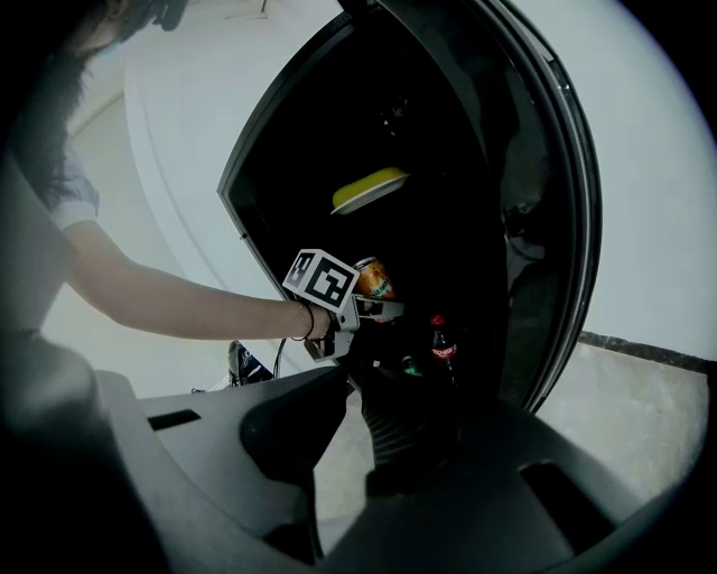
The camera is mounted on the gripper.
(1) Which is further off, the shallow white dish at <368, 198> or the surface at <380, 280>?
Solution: surface at <380, 280>
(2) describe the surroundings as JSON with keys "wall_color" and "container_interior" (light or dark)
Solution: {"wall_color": "white", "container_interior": "dark"}
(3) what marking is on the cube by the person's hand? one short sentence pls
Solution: It has black-and-white square fiducial-style markers on its faces.
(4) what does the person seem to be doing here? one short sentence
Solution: They're using a hand-held gripper to move an orange can into or out of a dark, open cabinet or fridge.
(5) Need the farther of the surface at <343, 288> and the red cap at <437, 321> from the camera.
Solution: red cap at <437, 321>
